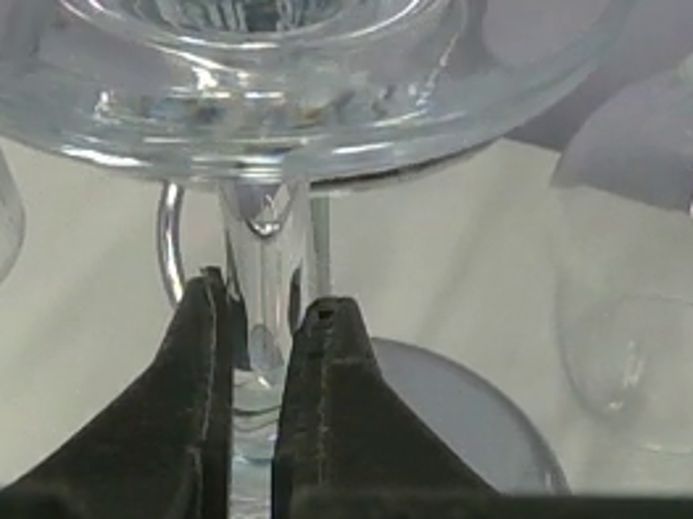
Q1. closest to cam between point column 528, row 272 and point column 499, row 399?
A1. point column 499, row 399

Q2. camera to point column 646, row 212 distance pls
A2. 258 millimeters

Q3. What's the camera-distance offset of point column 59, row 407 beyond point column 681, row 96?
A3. 123 millimeters

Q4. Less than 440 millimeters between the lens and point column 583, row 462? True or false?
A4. true

